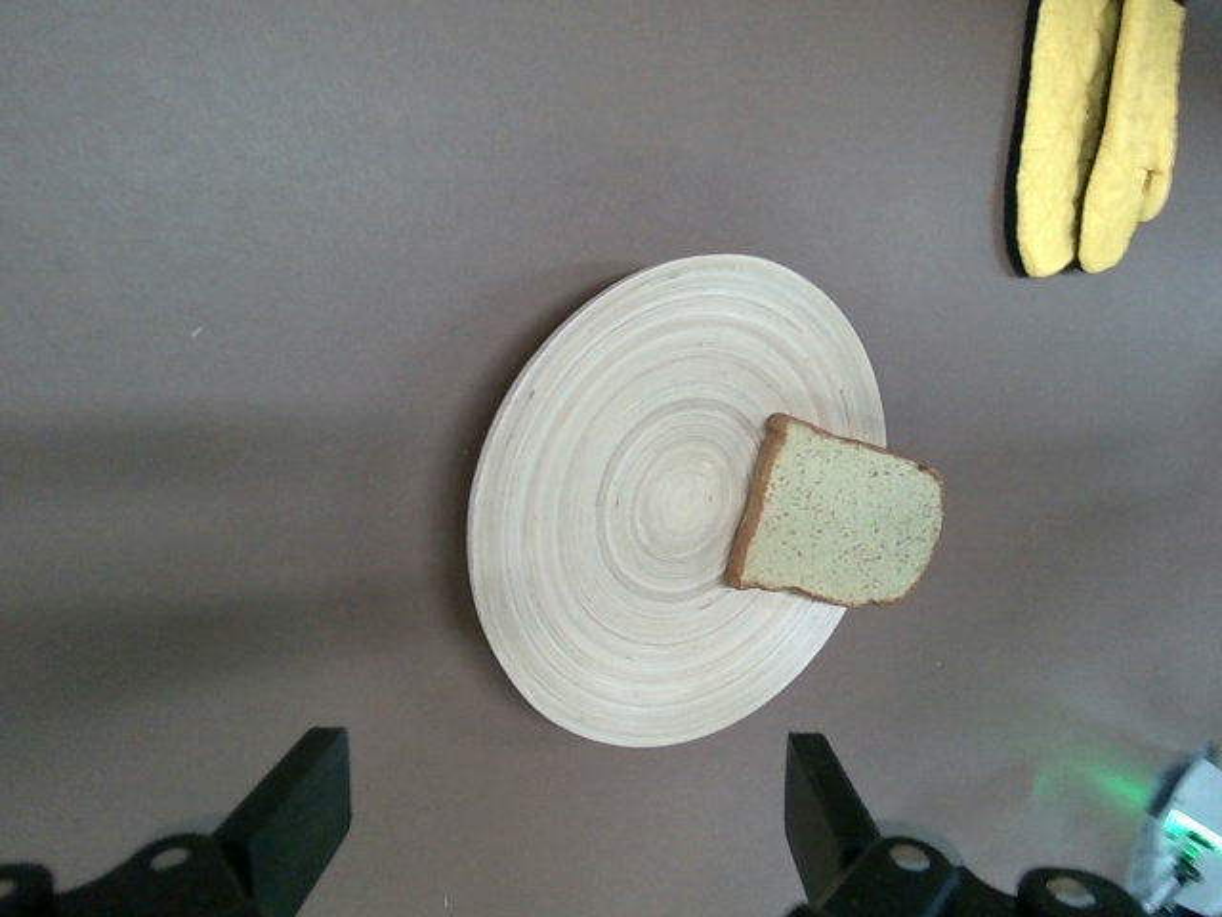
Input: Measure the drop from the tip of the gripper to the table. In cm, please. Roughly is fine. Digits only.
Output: 23
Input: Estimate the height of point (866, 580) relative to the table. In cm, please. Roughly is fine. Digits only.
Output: 5
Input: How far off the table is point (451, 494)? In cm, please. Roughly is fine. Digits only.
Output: 0
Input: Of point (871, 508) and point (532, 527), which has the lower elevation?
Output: point (532, 527)
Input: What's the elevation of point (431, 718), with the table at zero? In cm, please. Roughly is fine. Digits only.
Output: 0
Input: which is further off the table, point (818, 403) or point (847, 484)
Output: point (847, 484)
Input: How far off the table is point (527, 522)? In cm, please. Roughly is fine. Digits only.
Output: 2
